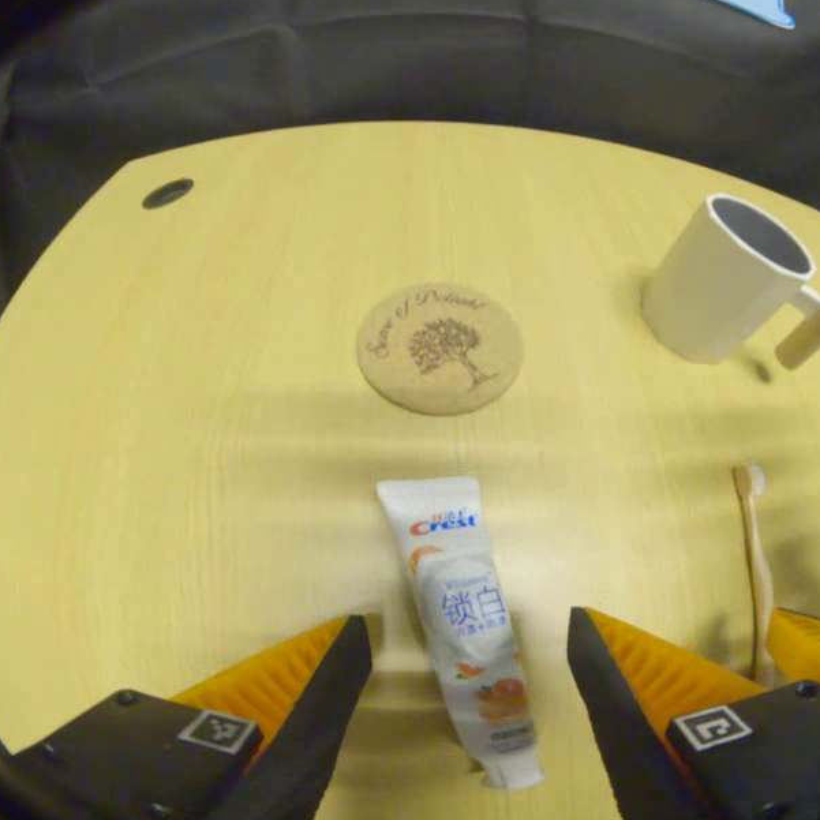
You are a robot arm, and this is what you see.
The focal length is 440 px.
Camera-to-white toothpaste tube range? In millimeters, please.
139 mm
I'd like to know the width of the round cork coaster. In millimeters, please.
93 mm
